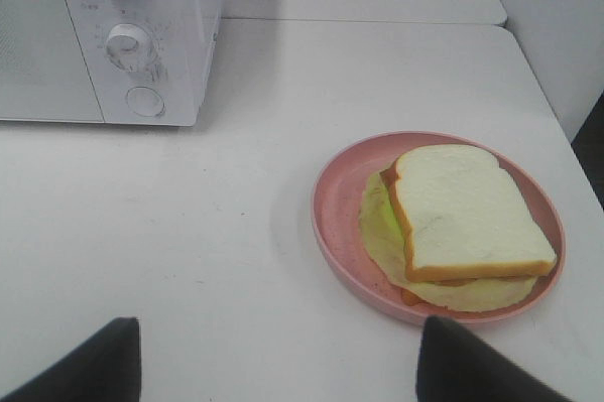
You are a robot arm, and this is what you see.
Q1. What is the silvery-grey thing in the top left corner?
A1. Part of an appliance, likely a microwave

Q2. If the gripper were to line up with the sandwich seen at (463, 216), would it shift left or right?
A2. right

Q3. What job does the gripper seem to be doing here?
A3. It may be about to handle the plate of food, perhaps to put it in the appliance.

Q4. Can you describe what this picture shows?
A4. A sandwich on a round pink plate sits on a white surface, with a grey appliance with a knob behind it and two dark gripper tips at the bottom edge.

